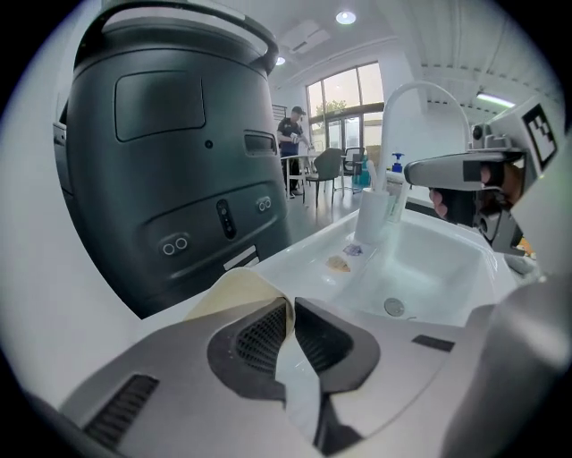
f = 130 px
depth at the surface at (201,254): 24.7 centimeters.
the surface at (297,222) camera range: 170.0 centimeters.
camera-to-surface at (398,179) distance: 30.2 centimeters.
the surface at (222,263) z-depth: 28.9 centimeters.
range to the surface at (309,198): 230.4 centimeters.
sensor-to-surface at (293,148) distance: 207.9 centimeters.
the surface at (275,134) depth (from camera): 36.4 centimeters.
